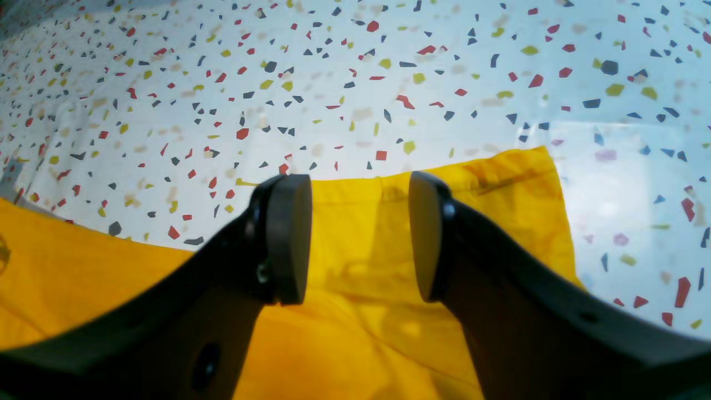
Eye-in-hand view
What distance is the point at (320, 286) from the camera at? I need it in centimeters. 23.8 centimeters.
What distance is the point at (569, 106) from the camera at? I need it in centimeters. 26.0 centimeters.
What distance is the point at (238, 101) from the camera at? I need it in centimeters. 30.9 centimeters.
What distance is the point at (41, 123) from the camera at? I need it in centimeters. 34.2 centimeters.
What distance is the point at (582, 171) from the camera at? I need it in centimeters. 24.3 centimeters.
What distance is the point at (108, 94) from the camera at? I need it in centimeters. 34.0 centimeters.
